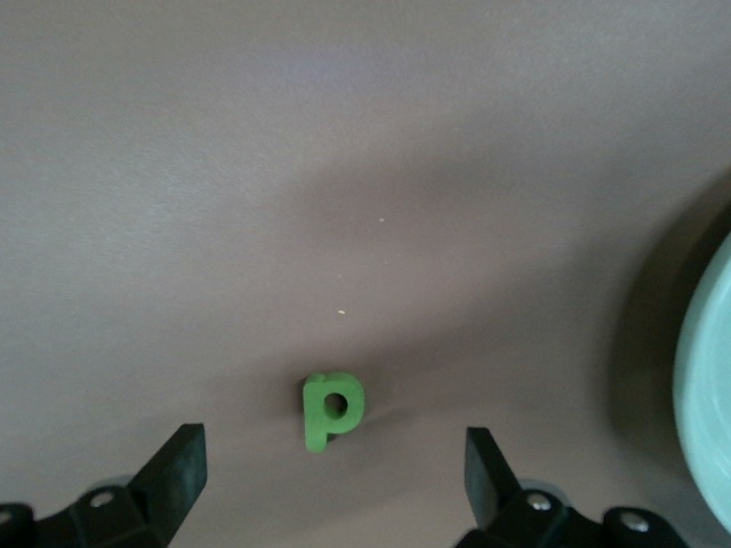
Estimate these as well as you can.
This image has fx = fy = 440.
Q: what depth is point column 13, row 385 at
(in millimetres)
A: Depth: 182 mm.
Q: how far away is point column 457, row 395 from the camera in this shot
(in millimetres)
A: Its depth is about 186 mm.
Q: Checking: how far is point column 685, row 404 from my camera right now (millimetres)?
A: Looks like 161 mm.
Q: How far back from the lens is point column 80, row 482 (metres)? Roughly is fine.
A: The depth is 0.19 m.
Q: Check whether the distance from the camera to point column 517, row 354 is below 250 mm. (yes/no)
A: yes
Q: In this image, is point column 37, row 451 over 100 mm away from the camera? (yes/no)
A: yes
